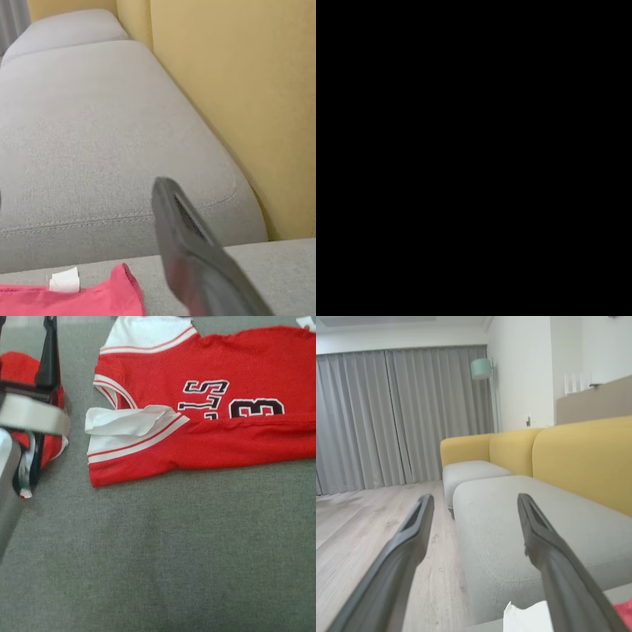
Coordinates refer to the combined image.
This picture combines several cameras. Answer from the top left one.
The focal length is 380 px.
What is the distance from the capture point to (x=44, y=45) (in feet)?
4.84

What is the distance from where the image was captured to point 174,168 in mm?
534

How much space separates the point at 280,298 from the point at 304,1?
292mm

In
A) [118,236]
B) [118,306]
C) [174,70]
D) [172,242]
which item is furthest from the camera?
[174,70]

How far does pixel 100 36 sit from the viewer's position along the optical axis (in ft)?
5.06

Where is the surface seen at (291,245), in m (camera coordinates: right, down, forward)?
(0.121, 0.082, 0.389)

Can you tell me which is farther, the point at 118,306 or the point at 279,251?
the point at 279,251

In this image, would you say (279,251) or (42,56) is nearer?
(279,251)

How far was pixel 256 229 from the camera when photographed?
51.3cm

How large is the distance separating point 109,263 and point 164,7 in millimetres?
917

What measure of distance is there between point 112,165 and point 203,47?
0.34m

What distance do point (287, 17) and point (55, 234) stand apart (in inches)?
14.22

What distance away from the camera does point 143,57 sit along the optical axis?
43.71 inches

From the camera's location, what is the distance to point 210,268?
0.262 ft

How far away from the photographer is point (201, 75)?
2.564ft

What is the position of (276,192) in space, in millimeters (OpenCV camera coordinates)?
(145, 44, 521)

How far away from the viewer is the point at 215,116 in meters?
0.70

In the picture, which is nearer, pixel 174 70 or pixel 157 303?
pixel 157 303

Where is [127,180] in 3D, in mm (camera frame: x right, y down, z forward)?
(-41, 30, 508)

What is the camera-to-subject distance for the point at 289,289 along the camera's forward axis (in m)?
0.32

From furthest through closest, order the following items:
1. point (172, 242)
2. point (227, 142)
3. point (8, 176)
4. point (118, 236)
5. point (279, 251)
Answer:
1. point (227, 142)
2. point (8, 176)
3. point (118, 236)
4. point (279, 251)
5. point (172, 242)

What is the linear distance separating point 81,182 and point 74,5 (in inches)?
85.88

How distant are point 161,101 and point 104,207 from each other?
0.33 m
